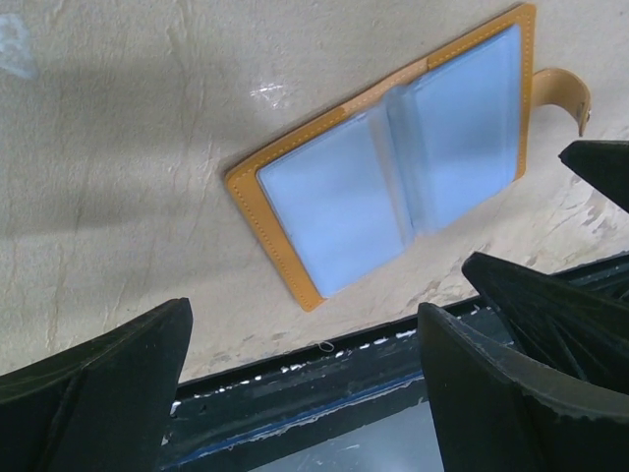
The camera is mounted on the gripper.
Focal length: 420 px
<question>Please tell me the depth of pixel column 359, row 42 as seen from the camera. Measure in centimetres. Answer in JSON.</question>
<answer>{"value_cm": 16.6}</answer>
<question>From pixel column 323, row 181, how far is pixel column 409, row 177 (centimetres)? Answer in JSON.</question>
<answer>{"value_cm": 4.8}</answer>
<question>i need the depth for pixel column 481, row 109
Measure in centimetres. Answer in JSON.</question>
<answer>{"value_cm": 20.2}</answer>
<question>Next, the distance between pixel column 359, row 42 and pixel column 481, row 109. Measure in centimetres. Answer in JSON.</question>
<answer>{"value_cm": 7.4}</answer>
